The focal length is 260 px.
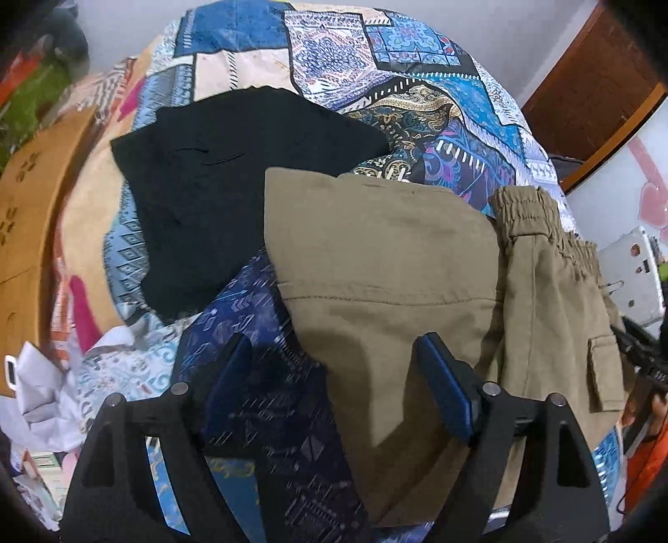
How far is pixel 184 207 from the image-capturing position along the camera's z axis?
0.197m

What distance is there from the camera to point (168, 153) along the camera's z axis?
21.3 centimetres

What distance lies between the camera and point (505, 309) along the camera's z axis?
11.5 centimetres

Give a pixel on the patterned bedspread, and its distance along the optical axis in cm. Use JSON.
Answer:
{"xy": [259, 67], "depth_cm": 30.5}

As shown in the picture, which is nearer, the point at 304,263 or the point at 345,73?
the point at 304,263

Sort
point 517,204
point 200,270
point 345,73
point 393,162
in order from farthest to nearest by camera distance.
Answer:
point 345,73
point 393,162
point 200,270
point 517,204

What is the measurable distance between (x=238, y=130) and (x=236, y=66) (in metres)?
0.173

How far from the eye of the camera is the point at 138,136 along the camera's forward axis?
0.680 ft

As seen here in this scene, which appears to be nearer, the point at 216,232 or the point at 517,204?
the point at 517,204

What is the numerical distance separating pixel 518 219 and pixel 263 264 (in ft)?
0.560

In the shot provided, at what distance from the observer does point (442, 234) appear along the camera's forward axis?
5.08 inches

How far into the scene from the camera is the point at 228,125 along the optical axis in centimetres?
25.0

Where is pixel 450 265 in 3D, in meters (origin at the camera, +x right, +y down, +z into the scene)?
(0.059, -0.002, 0.124)

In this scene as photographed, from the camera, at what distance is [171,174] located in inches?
8.17

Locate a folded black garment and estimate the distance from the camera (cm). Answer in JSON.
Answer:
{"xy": [234, 180], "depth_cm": 22.0}

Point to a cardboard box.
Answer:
[29, 234]

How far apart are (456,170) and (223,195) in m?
0.204

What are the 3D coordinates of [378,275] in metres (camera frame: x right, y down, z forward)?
(0.020, 0.003, 0.115)

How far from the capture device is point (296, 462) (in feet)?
0.342

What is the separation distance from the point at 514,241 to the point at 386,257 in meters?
0.089
